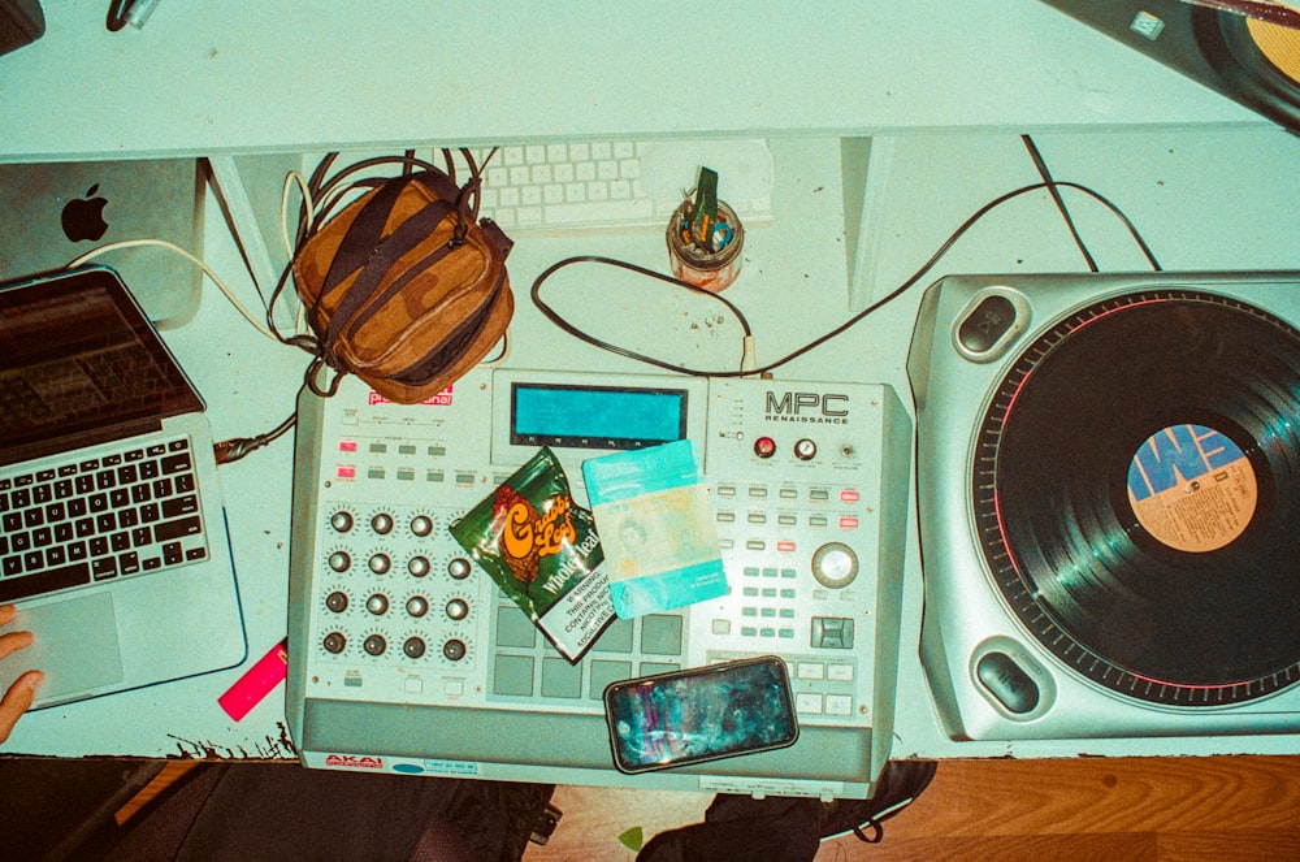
**How long is the black smartphone, as best you can tell?
A: 8.4cm
B: 13.3cm**
B

**How far is the white cable at (187, 258) from the black cable at (832, 332)?
A: 52.8cm
B: 286.5cm
C: 163.1cm
D: 92.8cm**
A

**How wide must the gripper open to fit around the brown leather bag?
A: 4.1cm
B: 15.5cm
C: 7.9cm**
B

**gripper aperture needed for the white cable at (187, 258)? Answer in centimetres.**
0.4cm.

